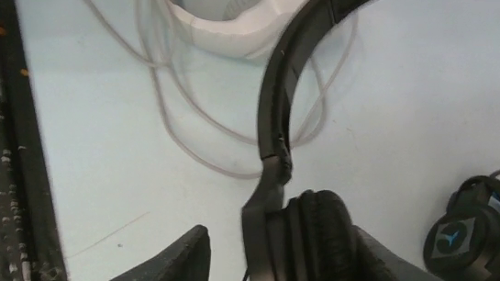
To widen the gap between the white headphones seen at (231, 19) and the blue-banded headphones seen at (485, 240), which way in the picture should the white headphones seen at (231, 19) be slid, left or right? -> left
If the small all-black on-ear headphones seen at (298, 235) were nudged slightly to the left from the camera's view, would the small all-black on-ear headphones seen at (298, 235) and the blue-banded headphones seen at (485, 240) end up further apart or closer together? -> further apart
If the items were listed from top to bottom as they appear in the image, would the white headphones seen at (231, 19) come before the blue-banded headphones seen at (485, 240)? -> yes
